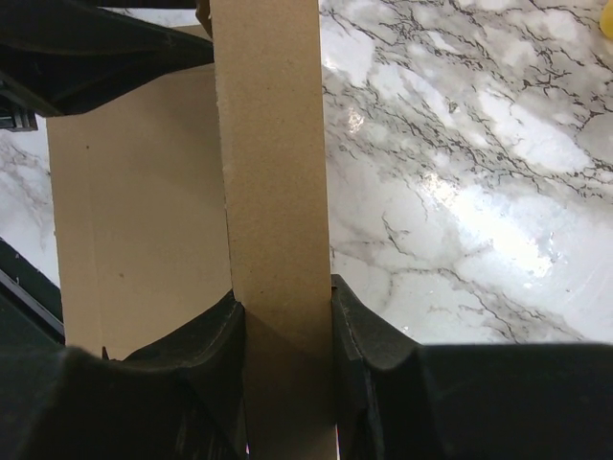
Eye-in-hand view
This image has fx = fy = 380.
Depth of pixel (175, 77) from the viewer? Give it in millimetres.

227 mm

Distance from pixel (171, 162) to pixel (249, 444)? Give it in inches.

7.0 in

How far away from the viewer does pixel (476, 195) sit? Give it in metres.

0.231 m

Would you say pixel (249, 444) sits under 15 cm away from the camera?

Yes

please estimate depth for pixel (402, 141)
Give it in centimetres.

23.2 cm

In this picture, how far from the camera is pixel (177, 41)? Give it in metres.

0.162 m

